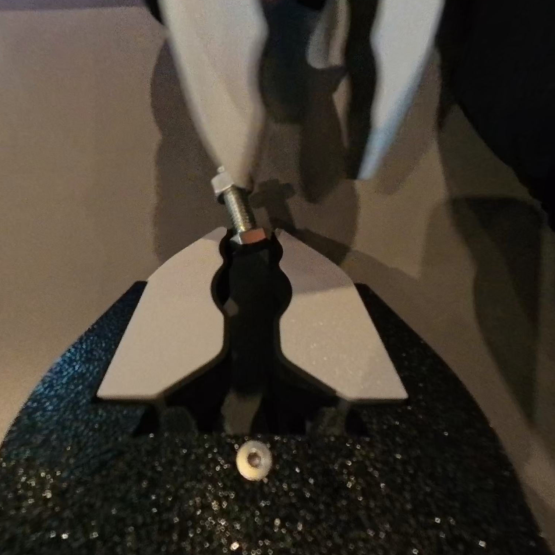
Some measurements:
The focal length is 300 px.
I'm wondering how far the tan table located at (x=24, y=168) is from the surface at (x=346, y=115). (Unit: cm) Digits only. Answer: 17.6
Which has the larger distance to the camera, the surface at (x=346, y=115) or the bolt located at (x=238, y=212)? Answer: surface at (x=346, y=115)
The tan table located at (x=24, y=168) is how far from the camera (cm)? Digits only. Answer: 13.8
